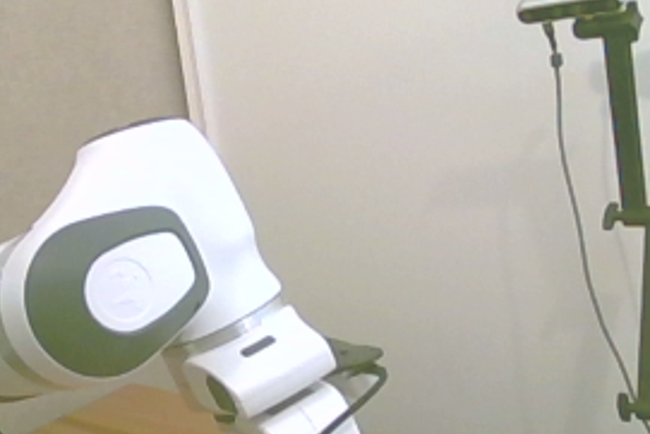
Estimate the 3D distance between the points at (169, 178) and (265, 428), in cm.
15.2
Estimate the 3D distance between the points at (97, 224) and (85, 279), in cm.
3.4
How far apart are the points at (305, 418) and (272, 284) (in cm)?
9.6
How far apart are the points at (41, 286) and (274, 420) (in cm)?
14.6
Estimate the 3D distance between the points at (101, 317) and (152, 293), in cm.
3.2
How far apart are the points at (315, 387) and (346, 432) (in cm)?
3.2
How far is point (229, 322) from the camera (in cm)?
56.1
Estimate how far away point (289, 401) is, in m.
0.535
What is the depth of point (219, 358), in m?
0.557
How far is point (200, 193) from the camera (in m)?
0.555
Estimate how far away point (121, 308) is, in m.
0.496
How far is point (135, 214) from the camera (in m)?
0.517
